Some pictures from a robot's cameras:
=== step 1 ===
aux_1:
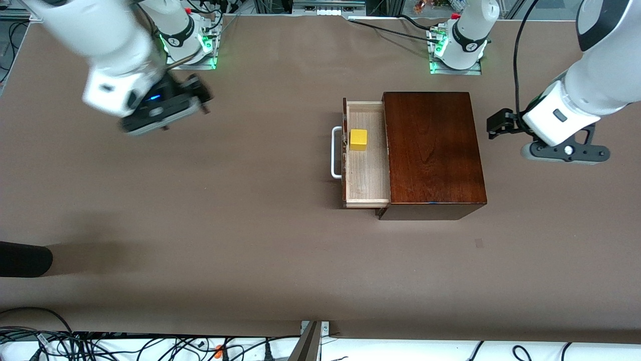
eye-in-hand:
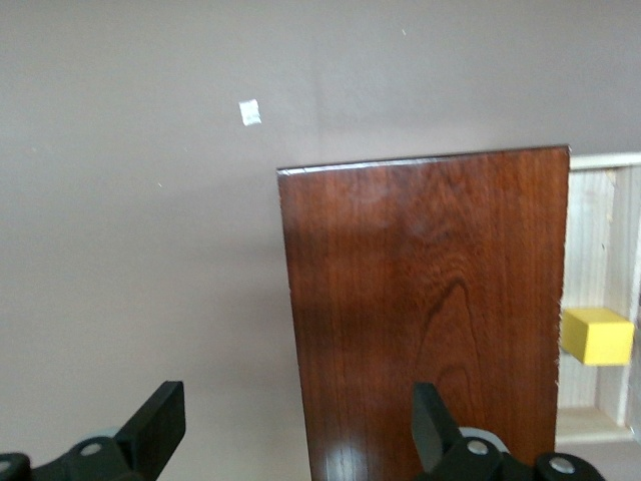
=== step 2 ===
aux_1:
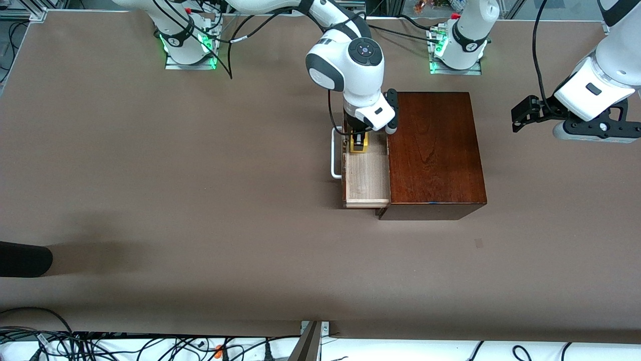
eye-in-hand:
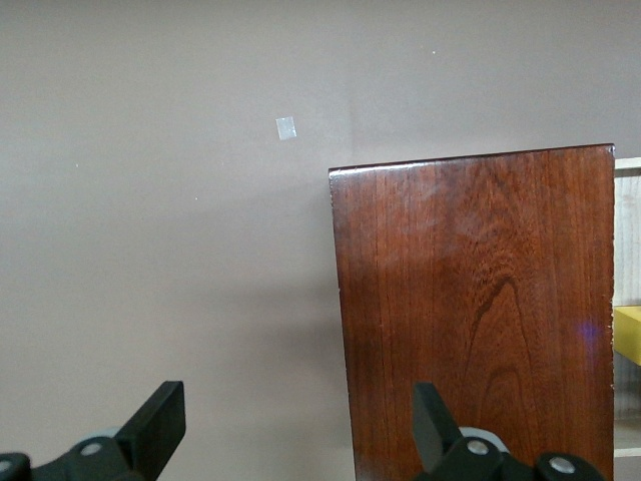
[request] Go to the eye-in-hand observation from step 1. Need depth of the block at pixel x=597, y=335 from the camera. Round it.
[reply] 41 cm.
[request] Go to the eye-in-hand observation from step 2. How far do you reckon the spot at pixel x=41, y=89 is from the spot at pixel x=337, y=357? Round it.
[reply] 58 cm.
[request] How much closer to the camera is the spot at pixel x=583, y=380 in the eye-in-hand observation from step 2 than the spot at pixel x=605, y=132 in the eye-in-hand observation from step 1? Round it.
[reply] 15 cm.
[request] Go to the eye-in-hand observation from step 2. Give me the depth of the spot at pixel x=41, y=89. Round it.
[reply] 55 cm.
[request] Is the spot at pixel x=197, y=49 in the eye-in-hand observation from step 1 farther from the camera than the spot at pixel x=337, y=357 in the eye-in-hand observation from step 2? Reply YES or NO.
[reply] NO.
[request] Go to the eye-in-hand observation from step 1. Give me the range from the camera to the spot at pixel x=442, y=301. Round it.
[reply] 36 cm.
